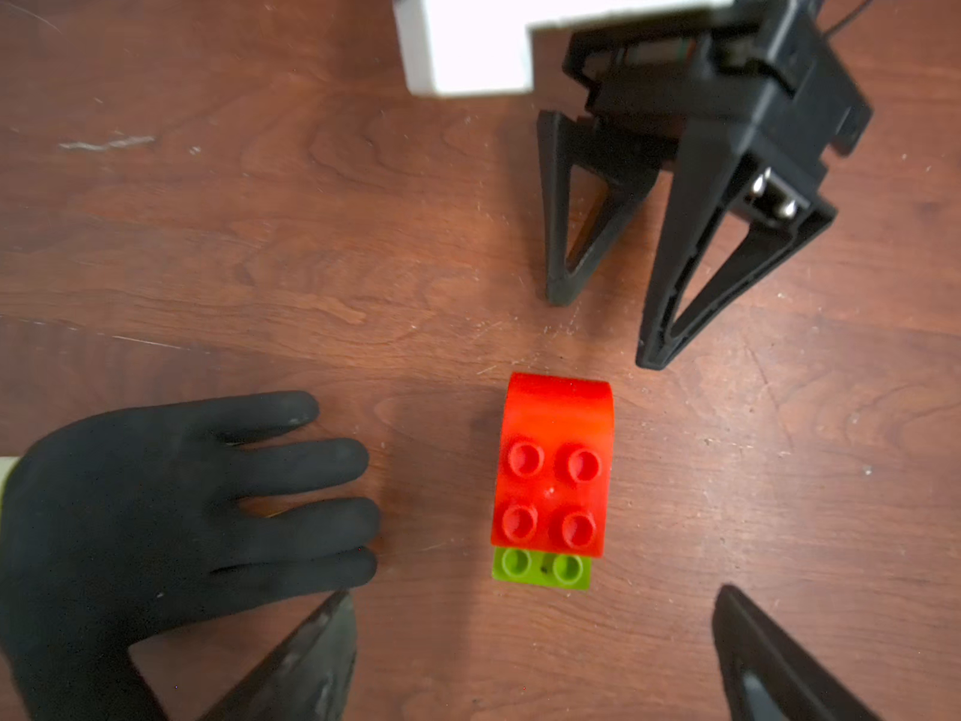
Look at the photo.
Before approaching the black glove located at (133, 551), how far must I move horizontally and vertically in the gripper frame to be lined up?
Left 0.182 m, then down 0.062 m
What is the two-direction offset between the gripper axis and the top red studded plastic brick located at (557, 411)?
Right 0.005 m, then up 0.021 m
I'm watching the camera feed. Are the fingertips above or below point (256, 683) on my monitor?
Above
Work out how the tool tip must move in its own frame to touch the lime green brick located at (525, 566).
Left 0.005 m, then down 0.025 m, then forward 0.027 m
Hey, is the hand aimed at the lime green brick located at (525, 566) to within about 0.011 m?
No
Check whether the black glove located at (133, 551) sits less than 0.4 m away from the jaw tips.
Yes
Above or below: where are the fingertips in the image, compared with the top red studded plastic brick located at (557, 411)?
Below
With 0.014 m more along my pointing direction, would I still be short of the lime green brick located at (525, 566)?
Yes
